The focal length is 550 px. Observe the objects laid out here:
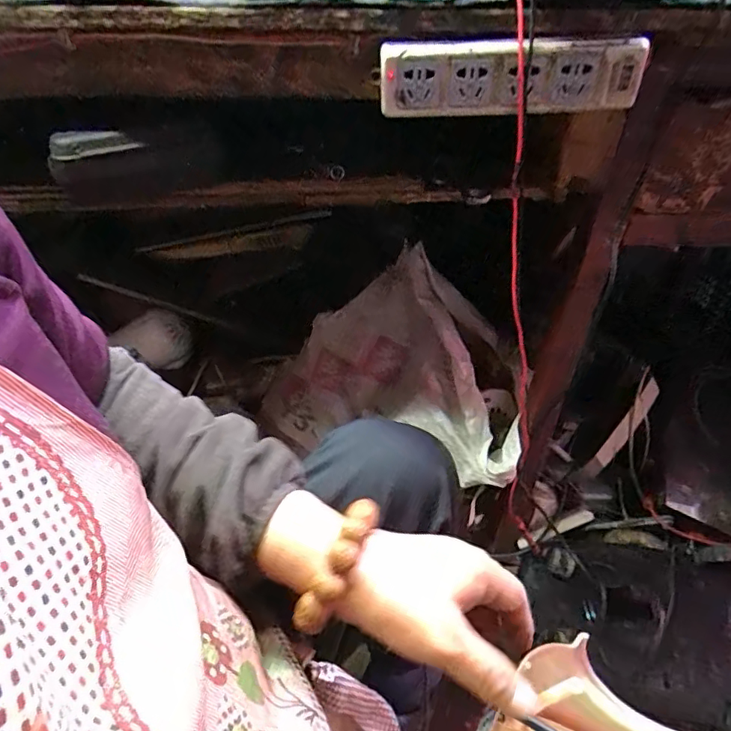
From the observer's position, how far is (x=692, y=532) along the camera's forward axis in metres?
0.835

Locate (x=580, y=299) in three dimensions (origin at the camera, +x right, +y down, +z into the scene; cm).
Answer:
(25.9, -7.9, 65.7)

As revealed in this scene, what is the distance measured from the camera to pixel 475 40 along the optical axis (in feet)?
1.396

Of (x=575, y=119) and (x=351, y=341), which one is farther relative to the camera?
(x=351, y=341)

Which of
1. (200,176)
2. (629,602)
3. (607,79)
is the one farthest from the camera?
(629,602)

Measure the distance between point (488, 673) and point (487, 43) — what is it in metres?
0.431

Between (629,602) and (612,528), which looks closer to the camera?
(629,602)

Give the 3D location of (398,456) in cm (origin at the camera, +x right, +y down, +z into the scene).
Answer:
(2.7, 7.5, 44.9)

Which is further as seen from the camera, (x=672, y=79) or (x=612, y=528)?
(x=612, y=528)

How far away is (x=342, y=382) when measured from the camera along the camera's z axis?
0.843 metres

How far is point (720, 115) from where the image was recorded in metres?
0.489

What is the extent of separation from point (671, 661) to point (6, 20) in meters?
1.061

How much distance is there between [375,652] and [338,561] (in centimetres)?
38.0

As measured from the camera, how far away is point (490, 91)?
434 millimetres

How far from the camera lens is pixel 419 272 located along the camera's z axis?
890 millimetres

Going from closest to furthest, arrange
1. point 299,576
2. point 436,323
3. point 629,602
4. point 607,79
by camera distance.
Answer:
point 299,576 → point 607,79 → point 629,602 → point 436,323

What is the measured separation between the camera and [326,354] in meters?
0.874

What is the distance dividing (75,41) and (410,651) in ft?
1.655

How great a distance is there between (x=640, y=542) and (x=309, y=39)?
0.832 meters

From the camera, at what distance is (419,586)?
1.082ft

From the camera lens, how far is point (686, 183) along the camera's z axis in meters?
0.540

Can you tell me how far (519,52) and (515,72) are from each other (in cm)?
1.6

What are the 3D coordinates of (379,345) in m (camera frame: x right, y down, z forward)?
(0.023, -0.033, 0.898)
